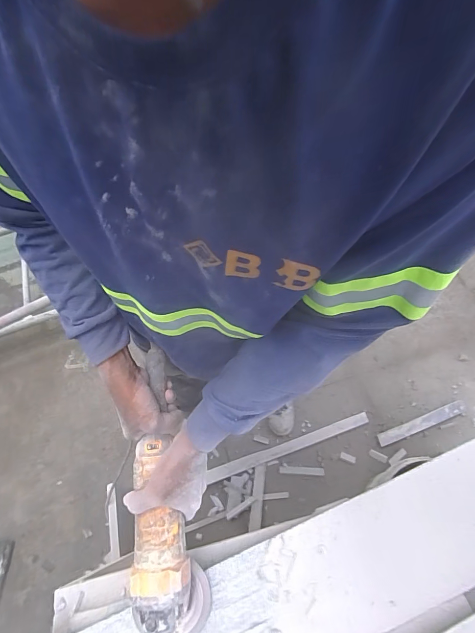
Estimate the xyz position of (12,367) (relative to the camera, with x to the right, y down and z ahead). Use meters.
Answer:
(-1.053, 0.239, 1.588)

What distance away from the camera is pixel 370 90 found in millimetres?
143

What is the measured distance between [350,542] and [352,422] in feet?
2.805

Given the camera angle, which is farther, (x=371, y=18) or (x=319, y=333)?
(x=319, y=333)

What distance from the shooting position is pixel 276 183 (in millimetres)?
179

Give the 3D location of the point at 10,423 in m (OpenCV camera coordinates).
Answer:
(-0.948, 0.449, 1.420)

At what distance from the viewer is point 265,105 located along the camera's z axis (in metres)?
0.153

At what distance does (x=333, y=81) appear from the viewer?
144 mm

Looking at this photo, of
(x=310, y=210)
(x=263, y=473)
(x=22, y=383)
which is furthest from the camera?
(x=22, y=383)

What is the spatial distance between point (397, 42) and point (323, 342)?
0.821 feet

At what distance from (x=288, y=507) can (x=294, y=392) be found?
100.3 centimetres

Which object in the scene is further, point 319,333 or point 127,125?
point 319,333

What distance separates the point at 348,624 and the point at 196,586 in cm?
20.9

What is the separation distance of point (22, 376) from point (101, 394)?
1.253ft

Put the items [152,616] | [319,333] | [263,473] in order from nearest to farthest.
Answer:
[319,333] → [152,616] → [263,473]

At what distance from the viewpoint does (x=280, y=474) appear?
1.245 m

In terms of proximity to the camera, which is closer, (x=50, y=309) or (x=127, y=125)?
(x=127, y=125)

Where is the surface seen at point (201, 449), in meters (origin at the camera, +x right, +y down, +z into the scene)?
(-0.044, 0.164, 0.416)

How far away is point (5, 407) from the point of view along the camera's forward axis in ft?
4.813

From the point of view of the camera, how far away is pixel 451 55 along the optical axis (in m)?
0.128

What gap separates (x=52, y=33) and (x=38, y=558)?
5.246 ft

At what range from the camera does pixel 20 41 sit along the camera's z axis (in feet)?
0.535

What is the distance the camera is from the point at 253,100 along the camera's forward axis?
0.499 feet
